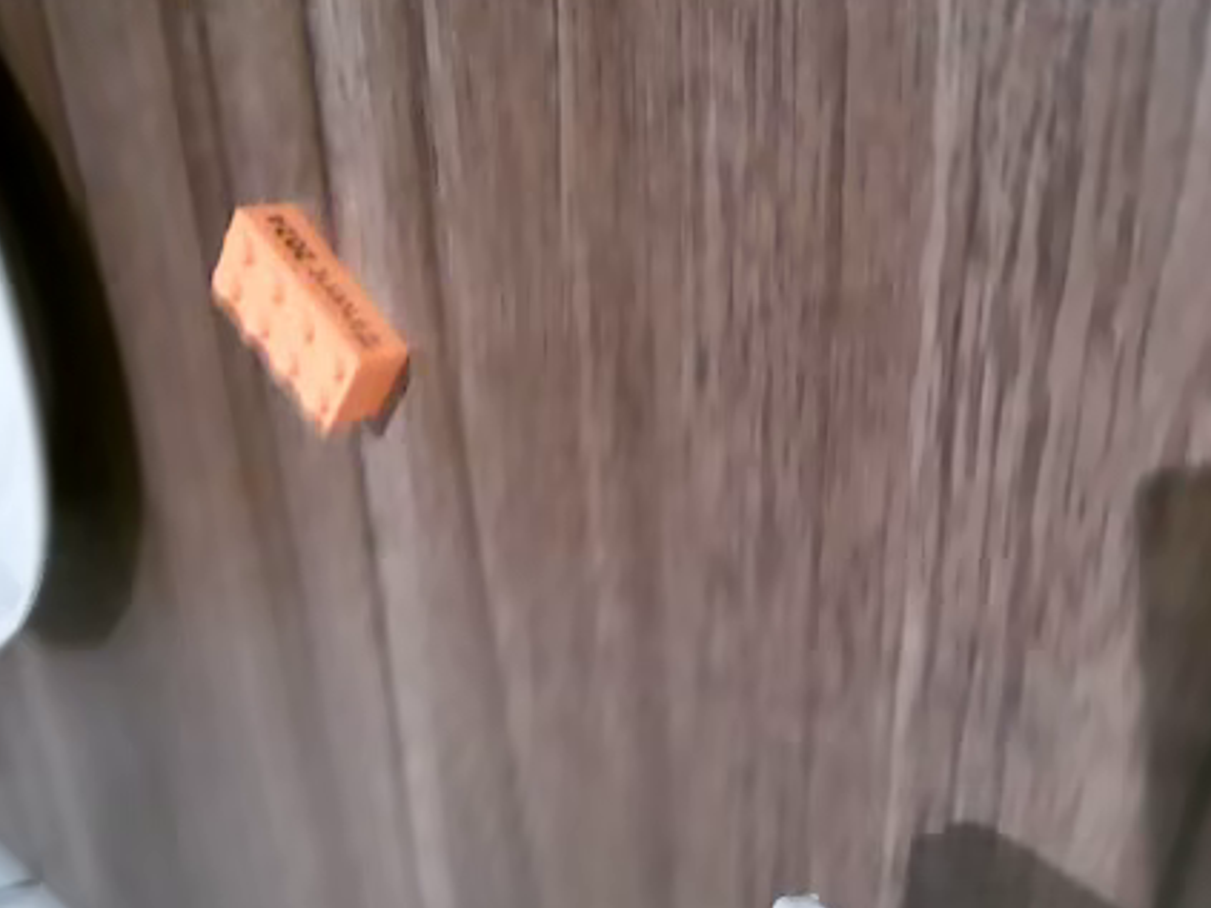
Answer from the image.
Q: how wide the orange lego block near (299, 305) is?
a: 21 millimetres
b: 45 millimetres
A: a
Q: Figure out the length of the orange lego block near (299, 305).
a: 40 millimetres
b: 82 millimetres
A: a
